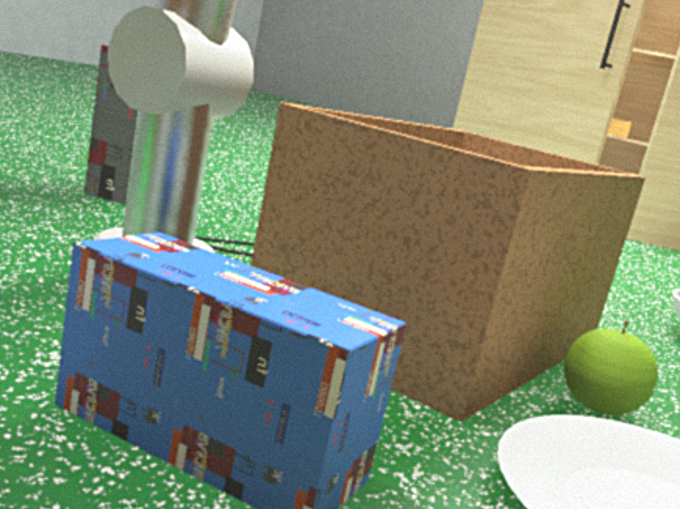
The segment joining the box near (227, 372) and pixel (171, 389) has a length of 3.6 centimeters.
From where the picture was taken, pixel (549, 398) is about 54.5 centimeters away.
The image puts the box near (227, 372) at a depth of 33.5 centimeters.
